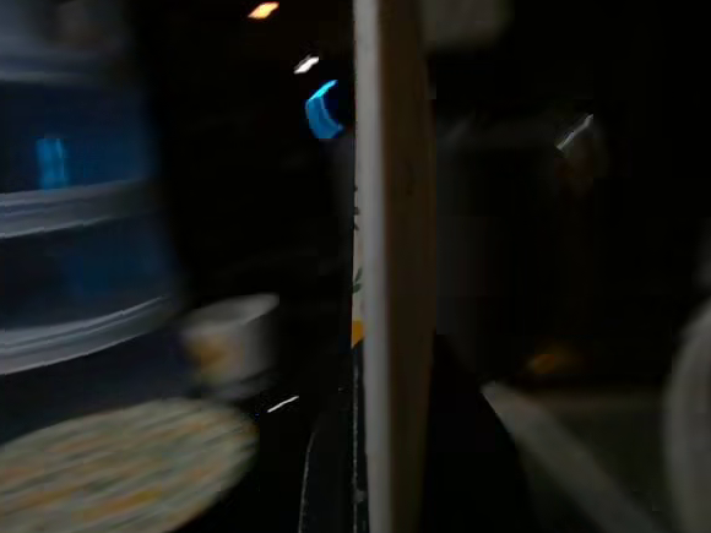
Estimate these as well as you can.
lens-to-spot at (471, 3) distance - 0.465 m.
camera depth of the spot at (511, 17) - 0.464 m.
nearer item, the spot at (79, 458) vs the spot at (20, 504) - The spot at (20, 504).
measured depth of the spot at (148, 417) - 0.419 m.
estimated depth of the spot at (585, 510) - 0.416 m.
